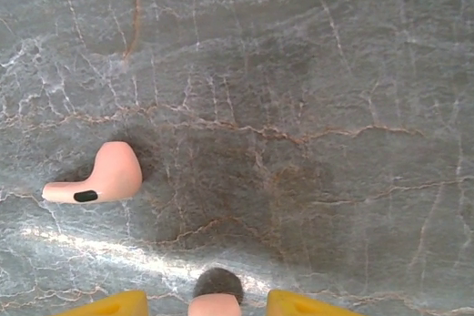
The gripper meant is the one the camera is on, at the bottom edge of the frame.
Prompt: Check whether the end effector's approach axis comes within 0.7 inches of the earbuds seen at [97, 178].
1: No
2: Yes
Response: 1: No

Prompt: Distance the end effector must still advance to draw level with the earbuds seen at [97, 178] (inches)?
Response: 0.7 inches

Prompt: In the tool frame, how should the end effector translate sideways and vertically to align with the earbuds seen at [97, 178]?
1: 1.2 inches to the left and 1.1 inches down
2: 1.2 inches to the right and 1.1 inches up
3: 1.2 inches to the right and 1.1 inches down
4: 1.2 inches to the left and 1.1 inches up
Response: 4: 1.2 inches to the left and 1.1 inches up

